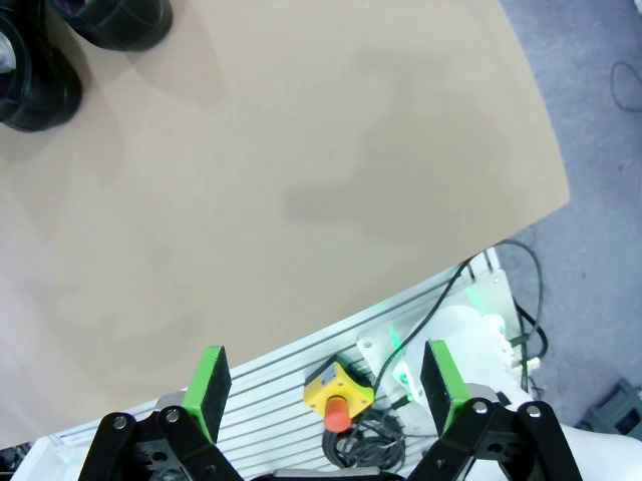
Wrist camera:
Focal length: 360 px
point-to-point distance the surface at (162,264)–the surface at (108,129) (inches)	5.6
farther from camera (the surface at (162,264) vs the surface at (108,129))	surface at (162,264)
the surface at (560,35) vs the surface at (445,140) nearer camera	surface at (445,140)
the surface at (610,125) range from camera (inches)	44.0
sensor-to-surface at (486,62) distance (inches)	11.0
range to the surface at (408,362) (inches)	19.4
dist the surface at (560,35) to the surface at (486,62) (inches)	48.9
